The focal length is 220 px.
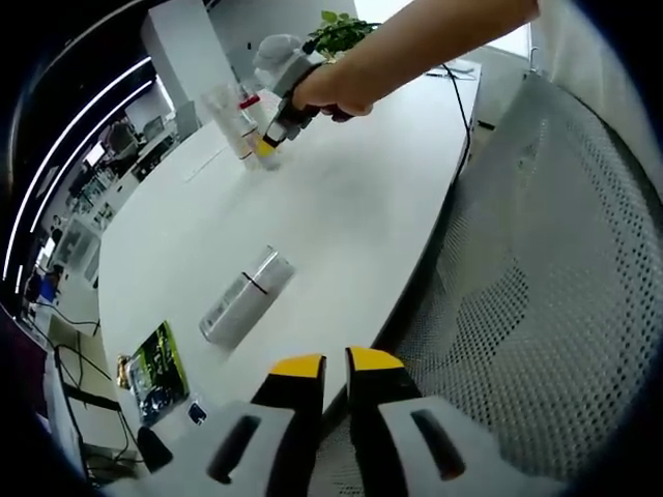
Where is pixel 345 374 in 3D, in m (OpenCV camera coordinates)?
(0.009, 0.107, 0.166)

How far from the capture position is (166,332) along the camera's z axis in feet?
0.720

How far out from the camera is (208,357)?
0.640ft

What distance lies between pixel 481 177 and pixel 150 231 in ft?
2.087

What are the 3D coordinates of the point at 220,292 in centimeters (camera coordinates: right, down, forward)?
(-14.3, 5.3, 24.1)

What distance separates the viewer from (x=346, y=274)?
0.720ft

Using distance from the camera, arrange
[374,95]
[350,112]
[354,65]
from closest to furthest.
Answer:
[354,65] < [374,95] < [350,112]

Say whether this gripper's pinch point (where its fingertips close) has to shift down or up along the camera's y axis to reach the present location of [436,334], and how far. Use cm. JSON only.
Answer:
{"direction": "down", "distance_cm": 2.4}

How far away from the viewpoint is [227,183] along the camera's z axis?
0.383 meters

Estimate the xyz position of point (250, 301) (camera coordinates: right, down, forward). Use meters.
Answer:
(-0.086, 0.053, 0.206)

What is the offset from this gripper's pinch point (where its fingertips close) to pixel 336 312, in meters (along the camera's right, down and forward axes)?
(0.003, 0.008, 0.075)

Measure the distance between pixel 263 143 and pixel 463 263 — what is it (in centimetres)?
30.8

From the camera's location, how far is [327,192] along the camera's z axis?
296 millimetres

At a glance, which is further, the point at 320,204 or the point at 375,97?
the point at 320,204

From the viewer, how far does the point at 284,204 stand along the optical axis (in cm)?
30.1

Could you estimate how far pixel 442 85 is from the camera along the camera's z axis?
0.524 m

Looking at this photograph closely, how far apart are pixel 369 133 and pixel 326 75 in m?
0.221

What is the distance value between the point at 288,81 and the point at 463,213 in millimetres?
254

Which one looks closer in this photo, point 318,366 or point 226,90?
point 318,366

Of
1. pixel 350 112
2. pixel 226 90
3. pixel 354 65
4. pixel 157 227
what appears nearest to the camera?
pixel 354 65

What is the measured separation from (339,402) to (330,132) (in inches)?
17.75

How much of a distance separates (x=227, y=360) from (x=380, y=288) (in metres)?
0.178

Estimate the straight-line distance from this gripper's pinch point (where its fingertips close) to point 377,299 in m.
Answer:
0.085

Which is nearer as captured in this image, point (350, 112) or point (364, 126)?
point (350, 112)

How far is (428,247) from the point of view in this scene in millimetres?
227

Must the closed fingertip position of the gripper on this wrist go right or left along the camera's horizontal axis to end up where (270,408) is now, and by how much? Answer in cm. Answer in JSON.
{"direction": "left", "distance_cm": 1.9}

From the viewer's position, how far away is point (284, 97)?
0.216 metres
